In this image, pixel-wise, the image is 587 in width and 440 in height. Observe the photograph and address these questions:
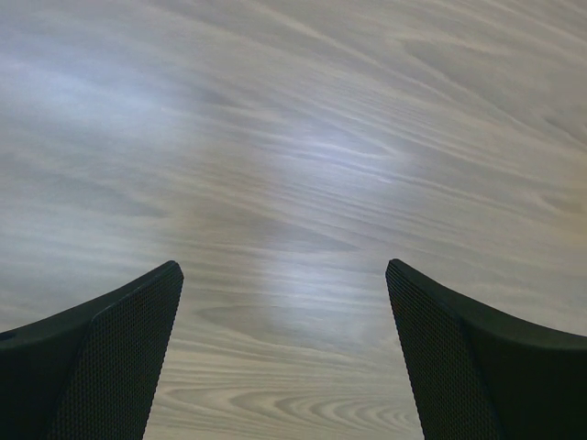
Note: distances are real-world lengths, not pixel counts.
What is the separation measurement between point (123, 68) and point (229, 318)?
0.176m

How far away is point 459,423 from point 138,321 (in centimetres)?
9.2

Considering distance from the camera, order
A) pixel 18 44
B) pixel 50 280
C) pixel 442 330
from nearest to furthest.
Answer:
pixel 442 330
pixel 18 44
pixel 50 280

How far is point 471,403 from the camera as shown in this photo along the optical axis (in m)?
0.079

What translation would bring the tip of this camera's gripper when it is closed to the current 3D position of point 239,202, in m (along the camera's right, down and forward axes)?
(-0.032, -0.033, 0.095)

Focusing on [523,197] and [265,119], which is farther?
[523,197]

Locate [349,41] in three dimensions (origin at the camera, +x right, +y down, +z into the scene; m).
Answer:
(0.036, -0.119, 0.237)

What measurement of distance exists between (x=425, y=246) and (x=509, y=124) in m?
0.113

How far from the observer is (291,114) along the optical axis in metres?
0.239

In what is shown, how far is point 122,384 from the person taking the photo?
10.0cm

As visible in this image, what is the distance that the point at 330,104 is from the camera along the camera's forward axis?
24.3cm

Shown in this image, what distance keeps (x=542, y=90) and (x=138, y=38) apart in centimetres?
28.8

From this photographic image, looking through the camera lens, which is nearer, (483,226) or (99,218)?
(99,218)

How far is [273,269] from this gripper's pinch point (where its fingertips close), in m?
0.111

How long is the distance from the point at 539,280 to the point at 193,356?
29.4cm

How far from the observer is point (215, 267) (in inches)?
9.81

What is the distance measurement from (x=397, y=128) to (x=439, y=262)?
111 mm

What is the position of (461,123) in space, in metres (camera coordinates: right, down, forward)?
(0.123, -0.073, 0.266)

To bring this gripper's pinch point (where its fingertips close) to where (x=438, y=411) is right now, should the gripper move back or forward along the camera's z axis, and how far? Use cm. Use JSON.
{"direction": "back", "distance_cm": 5.2}

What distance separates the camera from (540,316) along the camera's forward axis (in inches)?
12.63

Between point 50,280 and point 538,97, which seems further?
point 538,97

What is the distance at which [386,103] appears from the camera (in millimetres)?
251

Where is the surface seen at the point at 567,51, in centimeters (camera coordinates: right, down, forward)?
(20.6, -13.0, 27.2)

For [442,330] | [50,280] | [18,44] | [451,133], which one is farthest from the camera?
[451,133]

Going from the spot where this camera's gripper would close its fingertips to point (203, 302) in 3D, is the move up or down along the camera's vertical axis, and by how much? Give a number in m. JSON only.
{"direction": "down", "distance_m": 0.036}

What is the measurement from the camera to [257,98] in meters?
0.233

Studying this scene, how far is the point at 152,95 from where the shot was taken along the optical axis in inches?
8.64
